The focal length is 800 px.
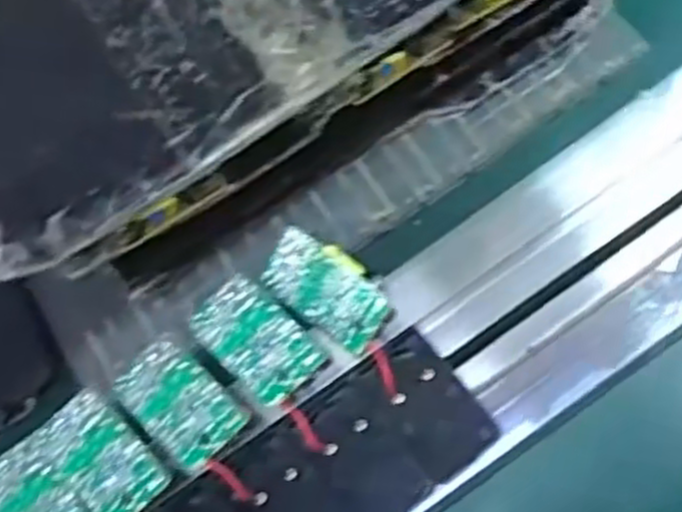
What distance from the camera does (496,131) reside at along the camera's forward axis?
1.600 feet

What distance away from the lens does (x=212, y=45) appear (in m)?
0.402

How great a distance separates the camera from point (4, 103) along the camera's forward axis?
1.380 ft

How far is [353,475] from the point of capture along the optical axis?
1.292ft

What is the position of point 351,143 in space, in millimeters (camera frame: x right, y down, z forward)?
(9, -65, 488)

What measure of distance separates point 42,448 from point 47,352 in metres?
0.113

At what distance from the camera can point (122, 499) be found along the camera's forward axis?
389mm

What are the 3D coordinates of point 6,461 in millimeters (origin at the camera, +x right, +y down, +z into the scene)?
(-156, 100, 405)

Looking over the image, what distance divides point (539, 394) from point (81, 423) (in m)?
0.222

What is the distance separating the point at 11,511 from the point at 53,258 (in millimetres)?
122

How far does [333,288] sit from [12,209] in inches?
5.94

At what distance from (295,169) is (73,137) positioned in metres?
0.130

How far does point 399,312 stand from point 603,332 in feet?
0.344

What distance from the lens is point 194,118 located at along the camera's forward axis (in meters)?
0.396

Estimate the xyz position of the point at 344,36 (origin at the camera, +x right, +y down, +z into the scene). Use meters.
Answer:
(0.004, -0.101, 0.391)

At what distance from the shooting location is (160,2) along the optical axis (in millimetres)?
422

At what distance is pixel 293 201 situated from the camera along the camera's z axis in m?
0.504

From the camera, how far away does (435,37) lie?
1.411ft
